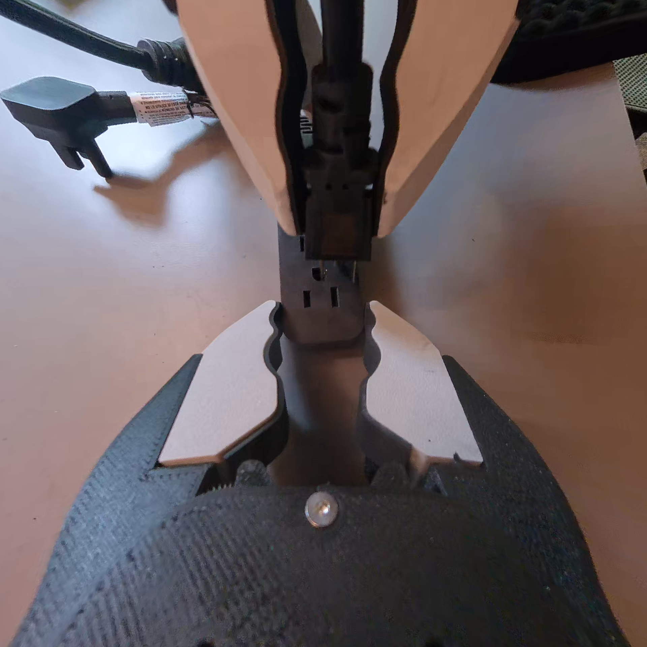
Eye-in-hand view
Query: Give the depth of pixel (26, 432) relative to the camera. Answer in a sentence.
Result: Along the camera's viewing axis, pixel (26, 432) is 13.9 cm out.
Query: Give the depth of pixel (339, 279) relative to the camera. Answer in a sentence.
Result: Along the camera's viewing axis, pixel (339, 279) is 13.1 cm out.
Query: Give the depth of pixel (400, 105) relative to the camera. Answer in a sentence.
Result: Along the camera's viewing axis, pixel (400, 105) is 6.6 cm out.
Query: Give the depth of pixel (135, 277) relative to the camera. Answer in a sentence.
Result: Along the camera's viewing axis, pixel (135, 277) is 15.9 cm out.
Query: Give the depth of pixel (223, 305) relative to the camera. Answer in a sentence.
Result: Along the camera's viewing axis, pixel (223, 305) is 15.4 cm out.
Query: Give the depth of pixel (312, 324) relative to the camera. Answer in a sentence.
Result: Along the camera's viewing axis, pixel (312, 324) is 12.6 cm out.
